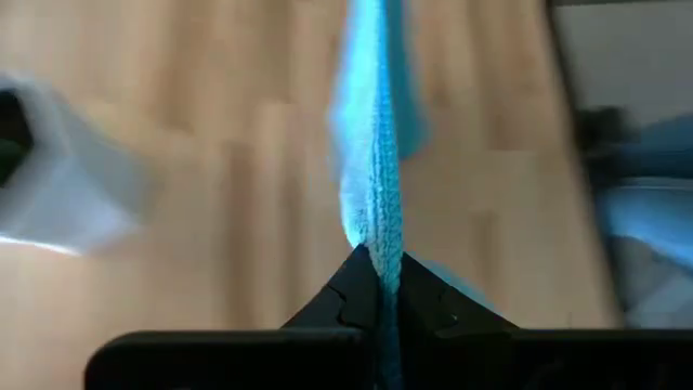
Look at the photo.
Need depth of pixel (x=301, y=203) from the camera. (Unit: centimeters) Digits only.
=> 39.1
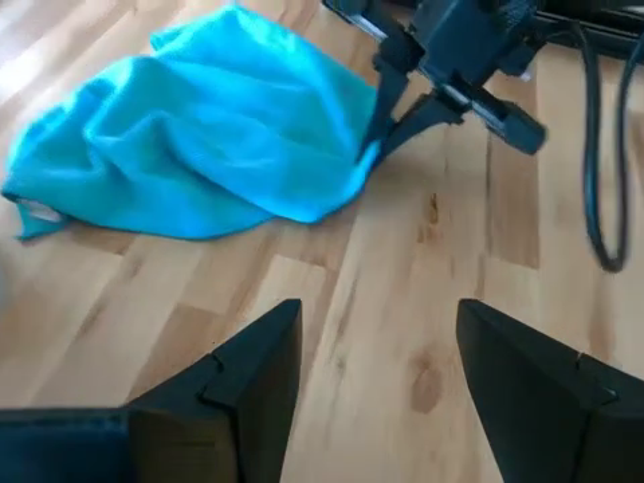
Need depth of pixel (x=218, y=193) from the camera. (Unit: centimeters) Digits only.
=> 30.0
